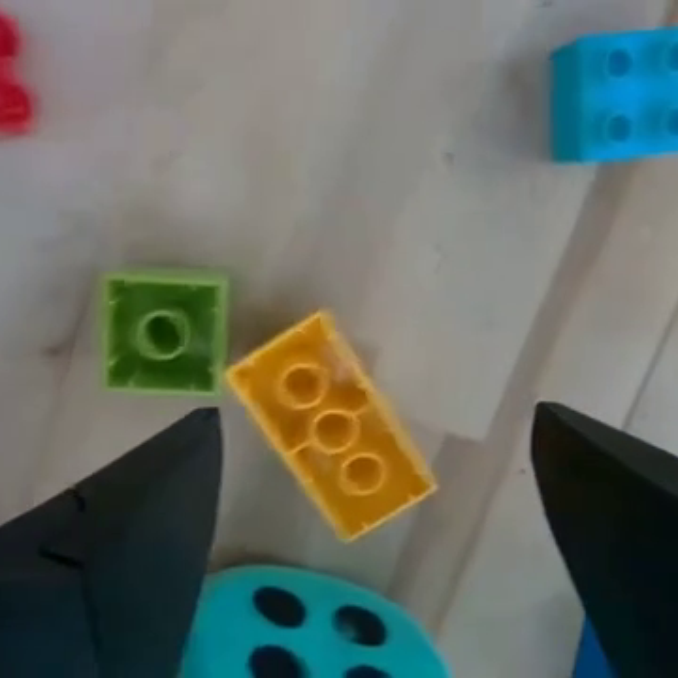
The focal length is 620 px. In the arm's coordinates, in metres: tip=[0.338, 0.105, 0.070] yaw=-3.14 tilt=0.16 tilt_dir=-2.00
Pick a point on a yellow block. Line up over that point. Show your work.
Yellow block: at (334, 449)
Spot straight below the gripper: (357, 362)
Offset right in the image ≈ -0.006 m
Offset up in the image ≈ -0.025 m
Image right, in the arm's axes = (cos(yaw), sin(yaw)) = (cos(-3.14), sin(-3.14)) = (-1.000, -0.002)
Image up, in the arm's axes = (-sin(yaw), cos(yaw)) = (0.002, -1.000)
Move = offset right * image right + offset up * image up = -0.006 * (-1.000, -0.002) + (-0.025) * (0.002, -1.000) = (0.006, 0.025) m
Goal = tip + move = (0.338, 0.105) + (0.006, 0.025) = (0.344, 0.130) m
Length of the move = sqrt(0.006^2 + 0.025^2) = 0.026 m
Lined up before the move (within 0.02 m)? 0.026 >= 0.02, so no
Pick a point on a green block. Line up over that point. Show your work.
Green block: at (164, 330)
Spot straight below the gripper: (357, 362)
Offset right in the image ≈ -0.051 m
Offset up in the image ≈ 0.009 m
Image right, in the arm's axes = (cos(yaw), sin(yaw)) = (cos(-3.14), sin(-3.14)) = (-1.000, -0.002)
Image up, in the arm's axes = (-sin(yaw), cos(yaw)) = (0.002, -1.000)
Move = offset right * image right + offset up * image up = -0.051 * (-1.000, -0.002) + 0.009 * (0.002, -1.000) = (0.051, -0.009) m
Goal = tip + move = (0.338, 0.105) + (0.051, -0.009) = (0.389, 0.096) m
Length of the move = sqrt(0.051^2 + (-0.009)^2) = 0.052 m
Lined up before the move (within 0.02 m)? 0.052 >= 0.02, so no
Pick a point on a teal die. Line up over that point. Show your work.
Teal die: at (296, 631)
Spot straight below the gripper: (357, 362)
Offset right in the image ≈ -0.017 m
Offset up in the image ≈ -0.074 m
Image right, in the arm's axes = (cos(yaw), sin(yaw)) = (cos(-3.14), sin(-3.14)) = (-1.000, -0.002)
Image up, in the arm's axes = (-sin(yaw), cos(yaw)) = (0.002, -1.000)
Move = offset right * image right + offset up * image up = -0.017 * (-1.000, -0.002) + (-0.074) * (0.002, -1.000) = (0.017, 0.074) m
Goal = tip + move = (0.338, 0.105) + (0.017, 0.074) = (0.355, 0.179) m
Length of the move = sqrt(0.017^2 + 0.074^2) = 0.076 m
Lined up before the move (within 0.02 m)? 0.076 >= 0.02, so no
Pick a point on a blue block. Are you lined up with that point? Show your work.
Blue block: at (620, 93)
Spot straight below the gripper: (357, 362)
Offset right in the image ≈ 0.067 m
Offset up in the image ≈ 0.070 m
Image right, in the arm's axes = (cos(yaw), sin(yaw)) = (cos(-3.14), sin(-3.14)) = (-1.000, -0.002)
Image up, in the arm's axes = (-sin(yaw), cos(yaw)) = (0.002, -1.000)
Move = offset right * image right + offset up * image up = 0.067 * (-1.000, -0.002) + 0.070 * (0.002, -1.000) = (-0.067, -0.070) m
Goal = tip + move = (0.338, 0.105) + (-0.067, -0.070) = (0.271, 0.035) m
Length of the move = sqrt((-0.067)^2 + (-0.070)^2) = 0.097 m
Lined up (within 0.02 m)? 0.097 >= 0.02, so no
